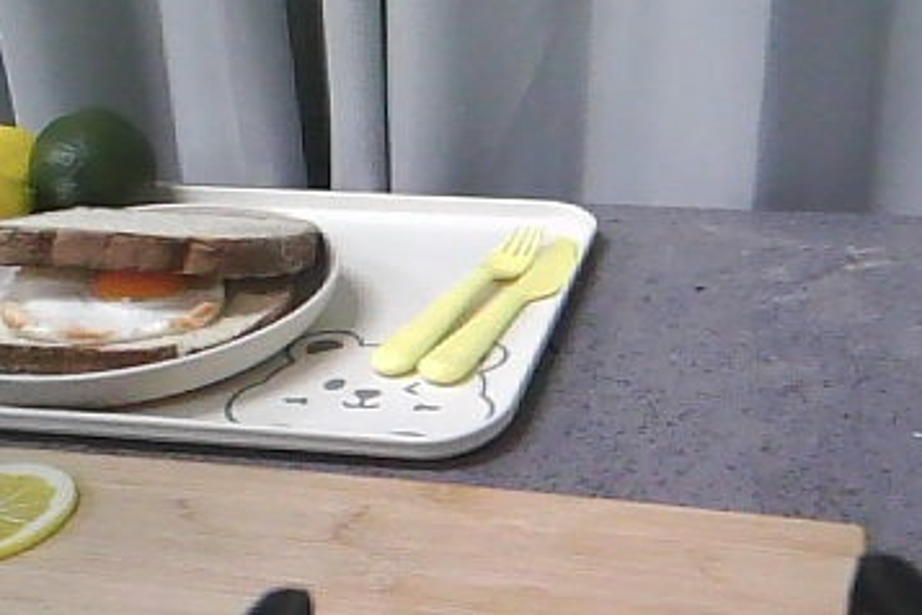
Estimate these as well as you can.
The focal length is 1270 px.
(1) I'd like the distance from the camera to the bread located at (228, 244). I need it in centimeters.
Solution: 56.7 cm
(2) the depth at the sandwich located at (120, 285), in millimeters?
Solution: 582 mm
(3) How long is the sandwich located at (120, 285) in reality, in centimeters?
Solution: 14.5 cm
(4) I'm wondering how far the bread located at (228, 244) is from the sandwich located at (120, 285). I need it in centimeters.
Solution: 5.8 cm
